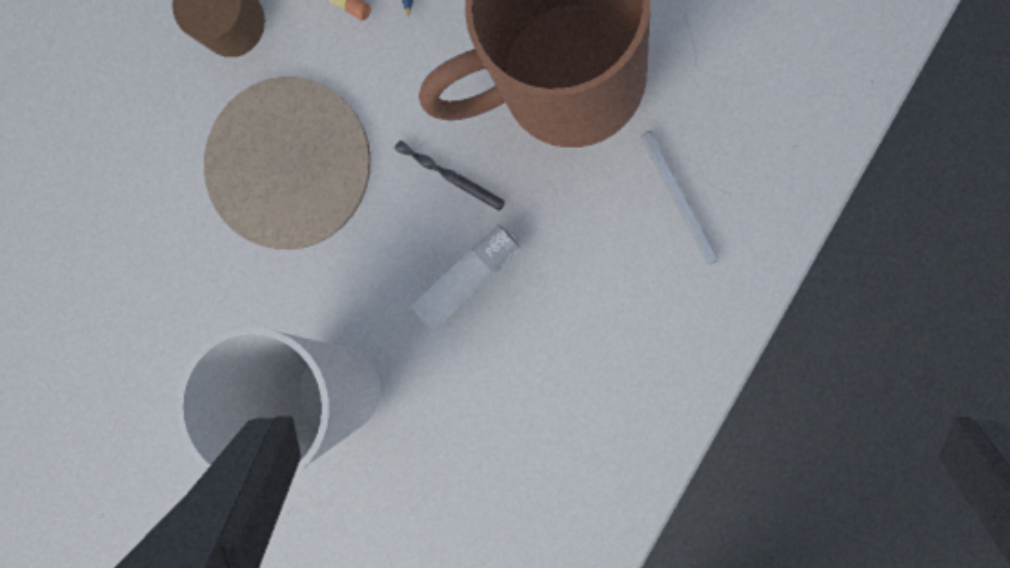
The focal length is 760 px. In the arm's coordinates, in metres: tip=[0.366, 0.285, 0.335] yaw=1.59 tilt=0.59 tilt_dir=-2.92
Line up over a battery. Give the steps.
Battery: at (466, 277)
Spot straight below the gripper: (632, 352)
Offset right in the picture ≈ -0.087 m
Offset up in the picture ≈ 0.040 m
Picture right, in the arm's axes = (cos(yaw), sin(yaw)) = (cos(1.59), sin(1.59)) = (-0.019, 1.000)
Picture up, in the arm's axes = (-sin(yaw), cos(yaw)) = (-1.000, -0.019)
Move = offset right × picture right + offset up × picture up = -0.087 × (-0.019, 1.000) + 0.040 × (-1.000, -0.019) = (-0.038, -0.088) m
New position = tip + move = (0.366, 0.285) + (-0.038, -0.088) = (0.328, 0.197) m
Distance to move = √((-0.038)² + (-0.088)²) = 0.096 m
Lined up already (within 0.02 m)? 0.096 ≥ 0.02, so no
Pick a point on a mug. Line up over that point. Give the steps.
Mug: at (552, 60)
Spot straight below the gripper: (632, 352)
Offset right in the picture ≈ -0.043 m
Offset up in the picture ≈ 0.158 m
Picture right, in the arm's axes = (cos(yaw), sin(yaw)) = (cos(1.59), sin(1.59)) = (-0.019, 1.000)
Picture up, in the arm's axes = (-sin(yaw), cos(yaw)) = (-1.000, -0.019)
Move = offset right × picture right + offset up × picture up = -0.043 × (-0.019, 1.000) + 0.158 × (-1.000, -0.019) = (-0.157, -0.046) m
New position = tip + move = (0.366, 0.285) + (-0.157, -0.046) = (0.209, 0.239) m
Distance to move = √((-0.157)² + (-0.046)²) = 0.164 m
Lined up already (within 0.02 m)? 0.164 ≥ 0.02, so no
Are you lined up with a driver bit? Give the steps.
Driver bit: at (679, 197)
Spot straight below the gripper: (632, 352)
Offset right in the picture ≈ 0.025 m
Offset up in the picture ≈ 0.083 m
Picture right, in the arm's axes = (cos(yaw), sin(yaw)) = (cos(1.59), sin(1.59)) = (-0.019, 1.000)
Picture up, in the arm's axes = (-sin(yaw), cos(yaw)) = (-1.000, -0.019)
Move = offset right × picture right + offset up × picture up = 0.025 × (-0.019, 1.000) + 0.083 × (-1.000, -0.019) = (-0.083, 0.023) m
New position = tip + move = (0.366, 0.285) + (-0.083, 0.023) = (0.283, 0.308) m
Distance to move = √((-0.083)² + 0.023²) = 0.086 m
Lined up (within 0.02 m)? 0.086 ≥ 0.02, so no
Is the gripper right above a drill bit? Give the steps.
Drill bit: at (452, 177)
Spot straight below the gripper: (632, 352)
Offset right in the picture ≈ -0.098 m
Offset up in the picture ≈ 0.096 m
Picture right, in the arm's axes = (cos(yaw), sin(yaw)) = (cos(1.59), sin(1.59)) = (-0.019, 1.000)
Picture up, in the arm's axes = (-sin(yaw), cos(yaw)) = (-1.000, -0.019)
Move = offset right × picture right + offset up × picture up = -0.098 × (-0.019, 1.000) + 0.096 × (-1.000, -0.019) = (-0.094, -0.100) m
New position = tip + move = (0.366, 0.285) + (-0.094, -0.100) = (0.272, 0.185) m
Distance to move = √((-0.094)² + (-0.100)²) = 0.137 m
Lined up (within 0.02 m)? 0.137 ≥ 0.02, so no
